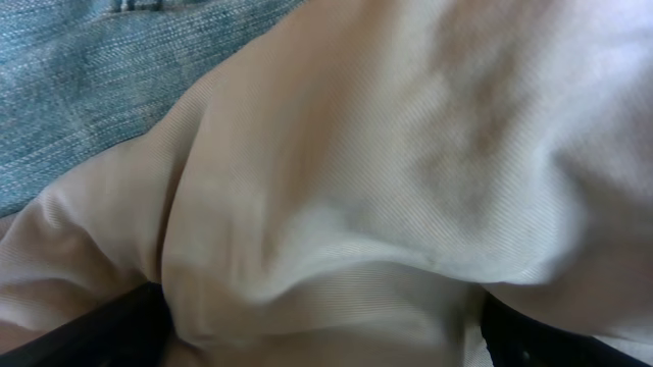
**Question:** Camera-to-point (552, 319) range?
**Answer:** 7.4cm

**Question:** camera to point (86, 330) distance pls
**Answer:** 6.6cm

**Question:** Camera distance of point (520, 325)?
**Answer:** 7.7cm

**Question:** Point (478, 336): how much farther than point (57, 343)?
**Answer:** 3.1cm

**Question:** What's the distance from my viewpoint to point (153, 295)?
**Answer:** 8.6cm

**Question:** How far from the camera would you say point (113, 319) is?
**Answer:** 7.2cm

